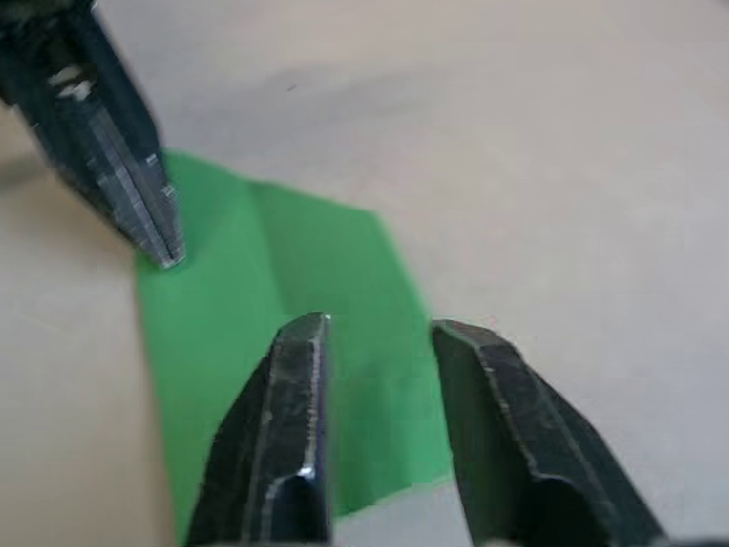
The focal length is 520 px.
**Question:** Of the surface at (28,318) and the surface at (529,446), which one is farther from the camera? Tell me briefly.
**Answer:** The surface at (28,318) sits farther back.

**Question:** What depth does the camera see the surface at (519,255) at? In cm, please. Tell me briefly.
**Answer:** 15.3 cm.

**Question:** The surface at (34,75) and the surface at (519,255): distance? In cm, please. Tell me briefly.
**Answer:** Around 13.9 cm.

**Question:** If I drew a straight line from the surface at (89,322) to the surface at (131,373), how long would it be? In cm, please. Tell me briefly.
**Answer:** Roughly 2.0 cm.

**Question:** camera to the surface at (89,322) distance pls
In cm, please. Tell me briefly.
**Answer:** About 13.4 cm.

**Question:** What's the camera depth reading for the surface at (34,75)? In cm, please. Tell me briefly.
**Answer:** Close to 12.4 cm.

